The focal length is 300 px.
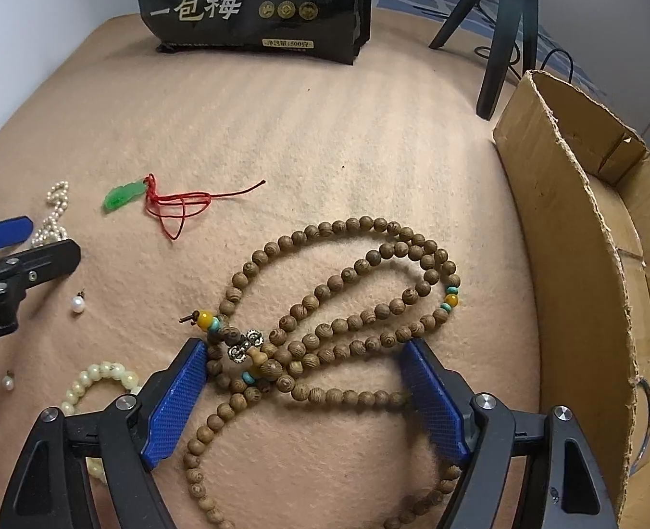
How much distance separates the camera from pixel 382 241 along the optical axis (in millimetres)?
133

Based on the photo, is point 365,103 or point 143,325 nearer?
point 143,325

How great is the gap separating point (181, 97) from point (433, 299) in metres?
0.22

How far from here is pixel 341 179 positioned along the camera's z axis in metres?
0.15

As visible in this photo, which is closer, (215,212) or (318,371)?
(318,371)

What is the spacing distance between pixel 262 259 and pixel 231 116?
11.1 cm

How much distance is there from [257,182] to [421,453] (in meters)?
0.15

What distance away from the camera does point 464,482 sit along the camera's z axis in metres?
0.05

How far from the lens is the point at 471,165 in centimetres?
16.1

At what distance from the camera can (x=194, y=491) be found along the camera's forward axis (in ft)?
0.26

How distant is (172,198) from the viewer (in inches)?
5.44

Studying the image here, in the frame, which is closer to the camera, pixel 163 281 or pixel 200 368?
pixel 200 368

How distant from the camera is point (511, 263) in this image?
13.2 centimetres

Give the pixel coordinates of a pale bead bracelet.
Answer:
(96, 379)

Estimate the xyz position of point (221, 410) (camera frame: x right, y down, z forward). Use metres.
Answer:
(-0.038, 0.055, 0.096)

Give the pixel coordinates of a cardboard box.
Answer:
(591,251)

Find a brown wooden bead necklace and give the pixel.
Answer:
(336,328)

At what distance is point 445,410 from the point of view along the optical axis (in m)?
0.07

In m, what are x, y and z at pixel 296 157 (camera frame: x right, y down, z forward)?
(-0.015, -0.059, 0.155)

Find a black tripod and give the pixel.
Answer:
[500, 34]

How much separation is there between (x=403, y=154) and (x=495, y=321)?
10.4cm

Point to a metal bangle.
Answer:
[644,424]
